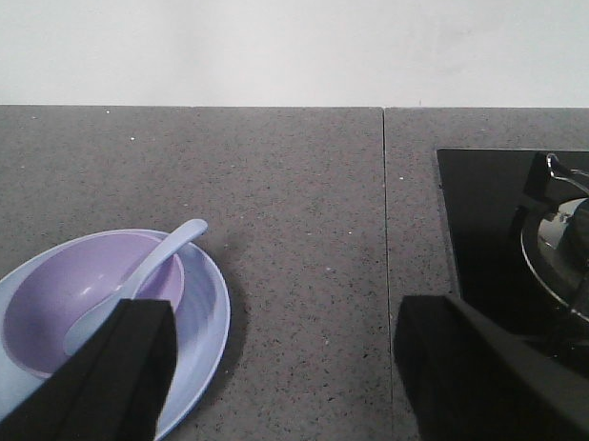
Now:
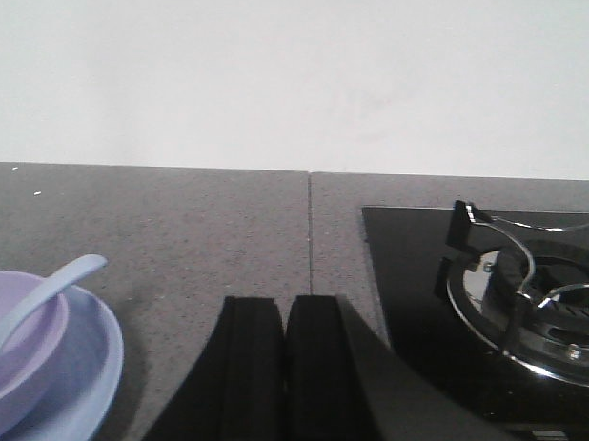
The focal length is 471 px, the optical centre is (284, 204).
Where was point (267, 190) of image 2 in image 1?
[341, 130]
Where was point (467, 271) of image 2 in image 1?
[543, 221]
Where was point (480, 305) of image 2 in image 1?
[553, 258]
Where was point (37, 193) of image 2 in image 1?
[132, 139]
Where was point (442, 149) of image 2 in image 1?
[527, 80]
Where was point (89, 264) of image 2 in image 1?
[195, 228]
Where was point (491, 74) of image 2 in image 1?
[587, 0]
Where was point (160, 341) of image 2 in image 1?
[256, 285]
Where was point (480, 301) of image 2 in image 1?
[553, 253]
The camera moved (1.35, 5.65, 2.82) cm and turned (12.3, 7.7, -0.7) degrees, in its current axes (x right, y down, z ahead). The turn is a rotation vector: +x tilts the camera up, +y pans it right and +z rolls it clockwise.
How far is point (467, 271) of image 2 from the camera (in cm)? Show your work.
Match in image 1: (543, 221)
Lens distortion: small
With the camera's turn undone = (543, 221) rotated by (-12.3, -7.7, 0.7) degrees = (471, 323)
Disparity in y = 323 - 271 = 52 px
Pixels from centre = 323 - 204 = 119 px
Depth = (focal length * move down - pixels from centre * move ahead) / disparity = (471 * 5.65 - 119 * 2.82) / 52 = (2661.15 - 335.58) / 52 = 2325.57 / 52 = 44.7 cm
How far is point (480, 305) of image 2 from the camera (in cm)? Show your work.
Match in image 1: (553, 258)
Lens distortion: small
With the camera's turn undone = (553, 258) rotated by (-12.3, -7.7, 0.7) degrees = (484, 361)
Disparity in y = 361 - 305 = 56 px
Pixels from centre = 361 - 204 = 157 px
Depth = (focal length * move down - pixels from centre * move ahead) / disparity = (471 * 5.65 - 157 * 2.82) / 56 = (2661.15 - 442.74) / 56 = 2218.41 / 56 = 39.6 cm
